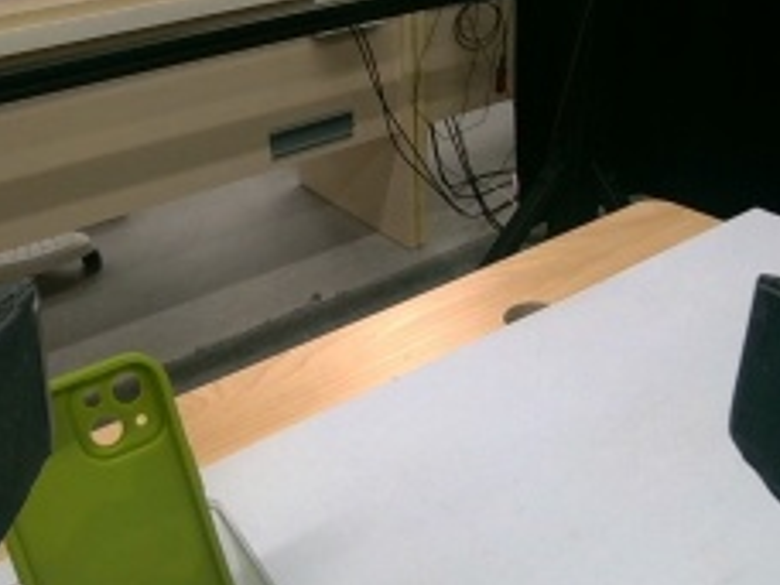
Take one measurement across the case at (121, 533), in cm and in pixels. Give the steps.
Physical size ≈ 7.7 cm
Endpoints: (14, 567), (206, 507)
Size in the image = √((206 - 14)² + (567 - 507)²) = 201 px
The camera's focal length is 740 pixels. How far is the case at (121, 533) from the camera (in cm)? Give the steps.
Distance = focal length · physical size / size in the image = 740 · 7.7 / 201 = 28.3 cm
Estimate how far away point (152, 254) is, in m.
2.046
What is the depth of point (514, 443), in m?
0.434
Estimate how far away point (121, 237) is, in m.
2.144
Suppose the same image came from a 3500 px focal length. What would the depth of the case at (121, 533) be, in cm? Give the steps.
Distance = focal length · physical size / size in the image = 3500 · 7.7 / 201 = 134.1 cm
